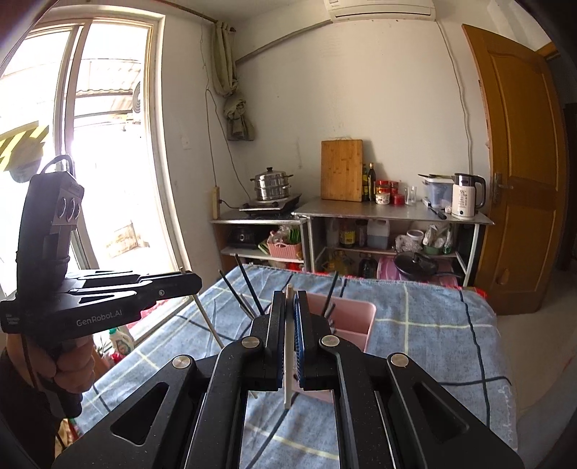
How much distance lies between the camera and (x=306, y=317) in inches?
3.72

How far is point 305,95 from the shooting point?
1411 millimetres

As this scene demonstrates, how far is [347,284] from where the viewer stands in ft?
1.906

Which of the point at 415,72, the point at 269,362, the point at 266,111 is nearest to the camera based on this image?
the point at 269,362

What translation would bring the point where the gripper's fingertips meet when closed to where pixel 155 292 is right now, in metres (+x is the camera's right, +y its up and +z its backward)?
(-0.098, 0.000, -0.011)

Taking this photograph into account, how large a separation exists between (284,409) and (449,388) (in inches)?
10.76

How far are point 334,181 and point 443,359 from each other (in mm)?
1393

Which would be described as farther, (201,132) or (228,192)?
(228,192)

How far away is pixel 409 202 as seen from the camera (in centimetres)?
131.1

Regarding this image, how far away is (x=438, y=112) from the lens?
3.453 ft

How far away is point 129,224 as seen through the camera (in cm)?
322.2

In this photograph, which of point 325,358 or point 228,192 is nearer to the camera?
point 325,358

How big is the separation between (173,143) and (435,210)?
166.1cm

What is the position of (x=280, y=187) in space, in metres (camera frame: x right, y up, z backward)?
(-0.044, 0.369, -1.456)

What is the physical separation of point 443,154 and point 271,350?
1650 mm

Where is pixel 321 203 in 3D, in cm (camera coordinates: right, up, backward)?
(23.5, 26.1, -147.1)

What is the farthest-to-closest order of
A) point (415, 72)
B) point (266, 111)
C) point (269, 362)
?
point (266, 111)
point (415, 72)
point (269, 362)

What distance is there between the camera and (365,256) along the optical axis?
5.152 feet

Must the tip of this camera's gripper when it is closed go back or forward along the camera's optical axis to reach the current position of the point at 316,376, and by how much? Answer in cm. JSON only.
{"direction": "back", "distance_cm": 6.5}

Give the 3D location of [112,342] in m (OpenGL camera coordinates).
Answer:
(-0.976, -0.563, -0.858)

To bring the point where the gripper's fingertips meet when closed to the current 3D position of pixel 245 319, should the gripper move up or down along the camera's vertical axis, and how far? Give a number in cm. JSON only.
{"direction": "down", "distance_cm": 14.2}

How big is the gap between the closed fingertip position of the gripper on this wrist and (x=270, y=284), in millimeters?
505

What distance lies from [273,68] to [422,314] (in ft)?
6.251

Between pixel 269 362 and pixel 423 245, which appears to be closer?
pixel 269 362

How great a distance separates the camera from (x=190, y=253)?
4.700 ft

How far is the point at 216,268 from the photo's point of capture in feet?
5.446

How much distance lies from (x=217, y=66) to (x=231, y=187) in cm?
102.9
